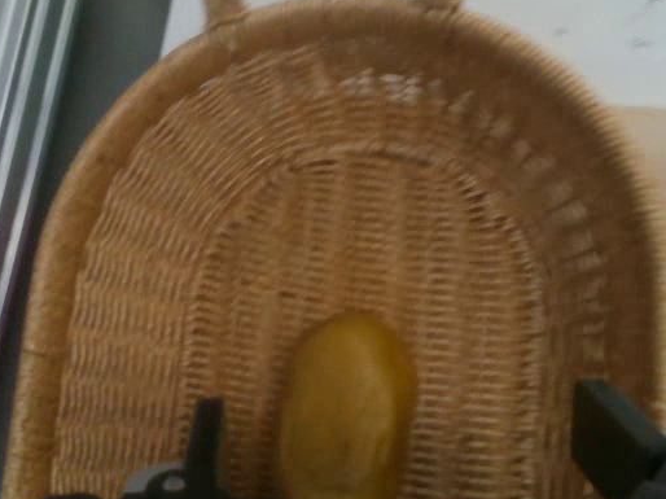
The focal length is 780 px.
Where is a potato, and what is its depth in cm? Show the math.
Position in the image: (345, 417)
Opposite edges: (280, 409), (406, 437)
Span in the image = √((406 - 280)² + (437 - 409)²) = 129 px
Actual span ≈ 5.6 cm
Distance = focal length × actual span / span in the image = 780 × 5.6 / 129 = 33.9 cm
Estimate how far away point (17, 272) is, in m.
0.471
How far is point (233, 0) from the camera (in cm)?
34.3
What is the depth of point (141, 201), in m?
0.371
